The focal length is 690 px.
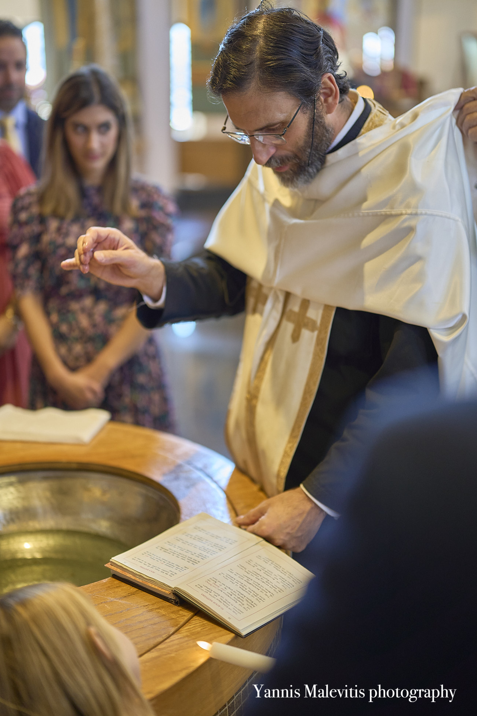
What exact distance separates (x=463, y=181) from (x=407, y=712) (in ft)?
3.72

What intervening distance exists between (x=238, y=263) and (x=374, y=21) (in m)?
11.1

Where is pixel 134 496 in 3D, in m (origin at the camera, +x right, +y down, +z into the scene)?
(-0.29, 0.39, 1.94)

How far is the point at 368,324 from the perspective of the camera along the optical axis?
1.68 metres

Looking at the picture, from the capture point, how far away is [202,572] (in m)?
1.44

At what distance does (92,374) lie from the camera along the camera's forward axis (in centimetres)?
259

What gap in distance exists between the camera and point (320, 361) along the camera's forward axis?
5.73 feet

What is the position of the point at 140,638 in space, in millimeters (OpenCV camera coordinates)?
(-182, 521, 1280)

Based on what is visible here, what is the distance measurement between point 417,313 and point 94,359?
1501mm

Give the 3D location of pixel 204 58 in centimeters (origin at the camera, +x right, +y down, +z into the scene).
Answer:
(-59, -523, 1199)

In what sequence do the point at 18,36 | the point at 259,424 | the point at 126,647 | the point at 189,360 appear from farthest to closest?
1. the point at 189,360
2. the point at 18,36
3. the point at 259,424
4. the point at 126,647

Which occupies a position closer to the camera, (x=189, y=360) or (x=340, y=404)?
(x=340, y=404)

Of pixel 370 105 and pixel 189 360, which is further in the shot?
pixel 189 360

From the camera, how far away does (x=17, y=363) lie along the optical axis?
315 centimetres

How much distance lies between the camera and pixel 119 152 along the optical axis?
8.53 ft

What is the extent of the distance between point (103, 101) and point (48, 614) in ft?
6.59

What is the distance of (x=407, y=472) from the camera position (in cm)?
94

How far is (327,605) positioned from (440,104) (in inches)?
46.2

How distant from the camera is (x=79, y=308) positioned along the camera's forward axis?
105 inches

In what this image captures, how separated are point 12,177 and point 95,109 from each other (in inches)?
30.7

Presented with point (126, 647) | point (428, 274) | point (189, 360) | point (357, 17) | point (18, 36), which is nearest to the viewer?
point (126, 647)

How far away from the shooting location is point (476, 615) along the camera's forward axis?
0.97 metres
